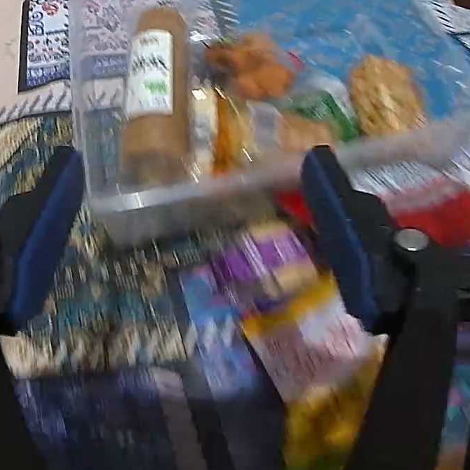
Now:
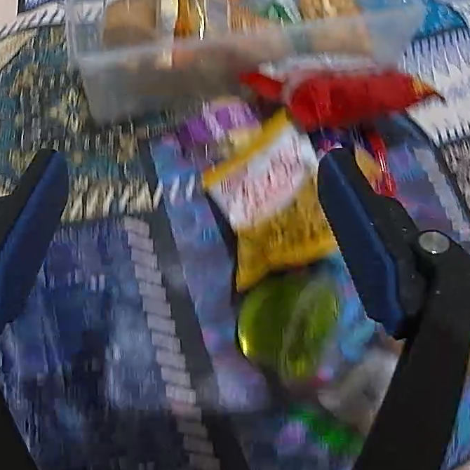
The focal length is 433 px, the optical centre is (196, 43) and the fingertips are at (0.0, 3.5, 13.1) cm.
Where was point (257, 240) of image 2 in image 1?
[310, 416]
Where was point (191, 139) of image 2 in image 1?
[229, 273]
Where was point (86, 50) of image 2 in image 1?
[102, 164]
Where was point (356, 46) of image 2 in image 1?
[418, 150]
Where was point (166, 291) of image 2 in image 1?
[202, 445]
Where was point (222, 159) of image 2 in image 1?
[267, 303]
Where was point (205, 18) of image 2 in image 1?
[250, 140]
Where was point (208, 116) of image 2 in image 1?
[249, 245]
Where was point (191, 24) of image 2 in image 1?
[232, 147]
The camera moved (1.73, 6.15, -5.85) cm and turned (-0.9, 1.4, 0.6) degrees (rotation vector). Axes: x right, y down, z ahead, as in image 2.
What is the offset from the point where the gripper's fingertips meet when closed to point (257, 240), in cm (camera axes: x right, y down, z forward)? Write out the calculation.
Match in image 1: (310, 416)
Lens distortion: too large to triangulate
Depth ≈ 18.7 cm
Right of the camera ≈ 2.9 cm
Down from the camera ≈ 9.3 cm
From the fingertips = (right, down, depth) − fingertips = (2.9, 9.3, 18.7) − (0.0, 3.5, 13.1) = (2.9, 5.8, 5.6) cm
Between the fingers? no
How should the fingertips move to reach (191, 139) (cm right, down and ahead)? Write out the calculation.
Match in image 1: (229, 273)
Lens distortion: too large to triangulate
Depth ≈ 27.1 cm
Right of the camera = (x − centre x) × depth / focal length = (191 − 196) × 27.1 / 433 = -0.3 cm
Down from the camera = (y − centre y) × depth / focal length = (139 − 43) × 27.1 / 433 = 6.0 cm
From the fingertips = (right, down, depth) − fingertips = (-0.3, 6.0, 27.1) − (0.0, 3.5, 13.1) = (-0.3, 2.5, 14.0) cm
Between the fingers? no
